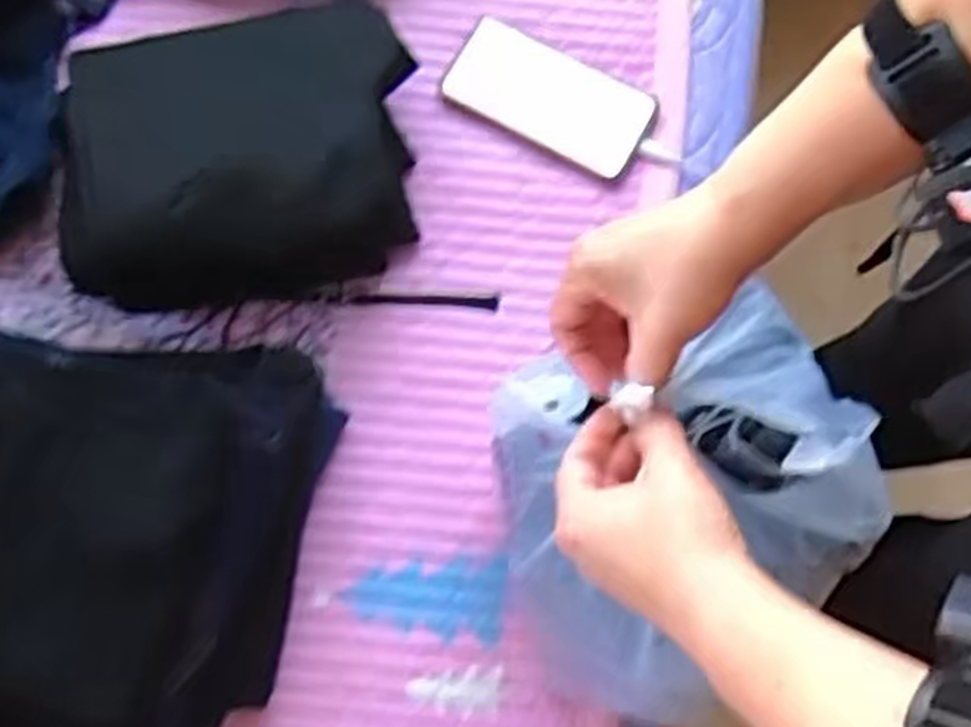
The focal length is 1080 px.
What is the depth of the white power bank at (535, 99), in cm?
85.1
